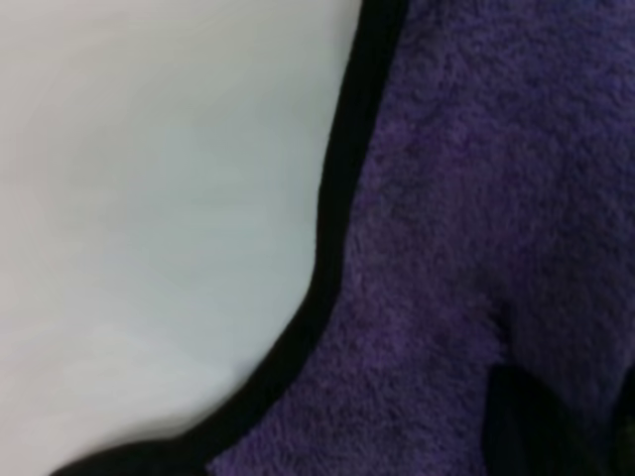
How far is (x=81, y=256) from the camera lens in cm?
13.6

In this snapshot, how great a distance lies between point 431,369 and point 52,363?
8.8 centimetres

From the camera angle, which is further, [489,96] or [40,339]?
[40,339]

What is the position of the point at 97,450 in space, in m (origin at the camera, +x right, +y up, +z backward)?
(-0.051, -0.050, -0.146)

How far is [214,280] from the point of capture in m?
0.135

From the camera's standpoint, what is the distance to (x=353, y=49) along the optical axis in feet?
0.407

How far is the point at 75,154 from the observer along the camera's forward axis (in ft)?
0.432

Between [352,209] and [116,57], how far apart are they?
2.30 inches

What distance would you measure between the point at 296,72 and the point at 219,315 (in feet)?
0.182

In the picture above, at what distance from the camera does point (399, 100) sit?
0.126 meters

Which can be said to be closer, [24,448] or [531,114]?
[531,114]

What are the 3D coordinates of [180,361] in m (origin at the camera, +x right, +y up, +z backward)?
(-0.030, -0.027, -0.139)

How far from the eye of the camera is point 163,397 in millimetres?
140

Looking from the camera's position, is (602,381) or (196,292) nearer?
(602,381)

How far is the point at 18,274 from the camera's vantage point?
13.9 centimetres

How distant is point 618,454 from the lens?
0.356 feet

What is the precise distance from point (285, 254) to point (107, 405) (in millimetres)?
57

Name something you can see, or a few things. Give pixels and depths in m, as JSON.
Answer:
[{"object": "rag", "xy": [476, 198], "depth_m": 0.125}]
